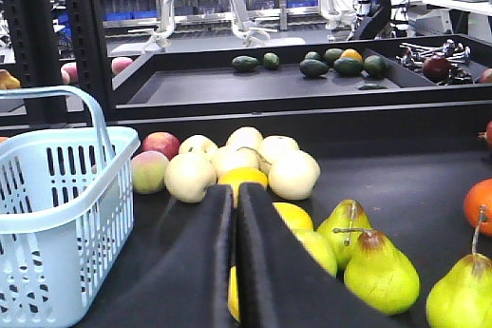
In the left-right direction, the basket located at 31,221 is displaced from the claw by 188 millimetres left.
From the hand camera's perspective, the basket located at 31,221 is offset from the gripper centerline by 196 millimetres down.
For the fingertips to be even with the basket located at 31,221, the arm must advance 278 millimetres.
